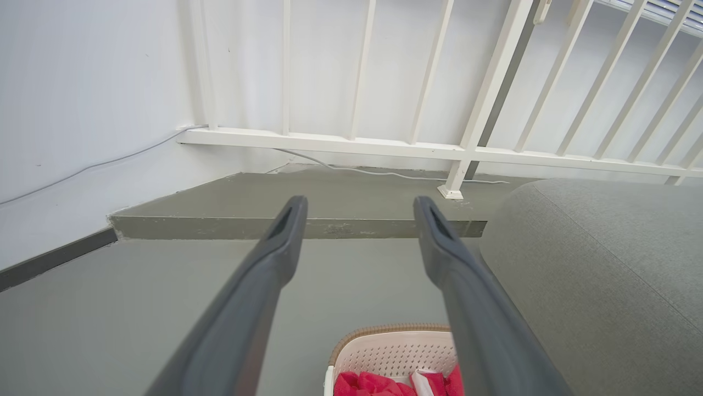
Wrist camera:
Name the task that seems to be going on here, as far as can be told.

Possibly picking from or filling a basket

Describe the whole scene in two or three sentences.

Two dark gripper fingers reach over a grey floor toward a pale pinkish basket holding crumpled red and white items. A grey upholstered piece of furniture sits on the right. Behind them, a white railing stands on a low grey ledge against white walls, with a thin cable running along the wall and ledge.

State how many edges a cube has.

Twelve

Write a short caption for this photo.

Gripper above a basket by a white railing

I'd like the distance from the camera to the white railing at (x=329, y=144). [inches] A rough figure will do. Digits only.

30

